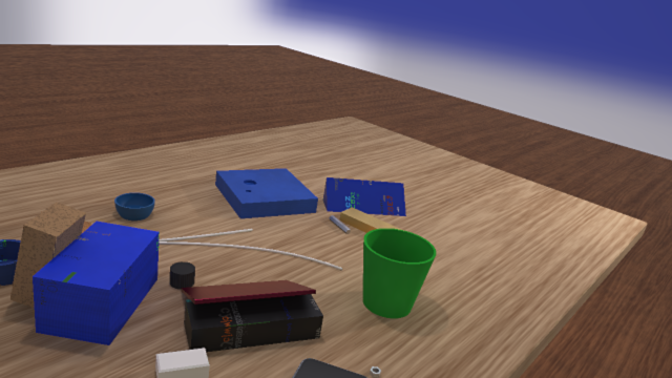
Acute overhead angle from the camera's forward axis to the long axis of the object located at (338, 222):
36°
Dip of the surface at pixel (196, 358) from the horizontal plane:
0°
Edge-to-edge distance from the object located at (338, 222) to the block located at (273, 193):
2.9 centimetres
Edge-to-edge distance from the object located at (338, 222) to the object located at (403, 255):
14.3 centimetres
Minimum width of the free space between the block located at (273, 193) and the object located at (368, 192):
2.0 centimetres
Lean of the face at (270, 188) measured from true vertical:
90°
